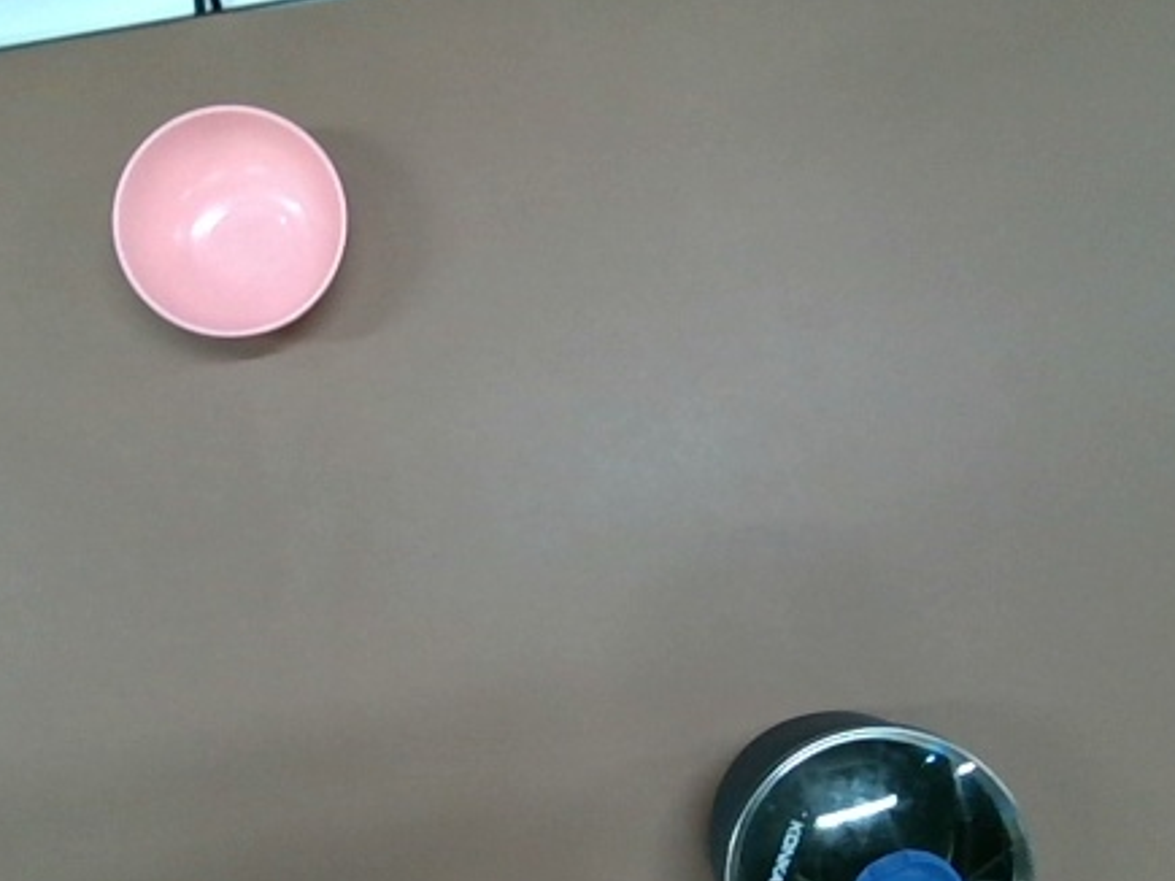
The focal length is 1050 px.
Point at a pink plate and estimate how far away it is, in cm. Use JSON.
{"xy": [230, 209], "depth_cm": 64.5}
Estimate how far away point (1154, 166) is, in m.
0.651
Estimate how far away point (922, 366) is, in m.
0.654
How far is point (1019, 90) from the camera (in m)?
0.651
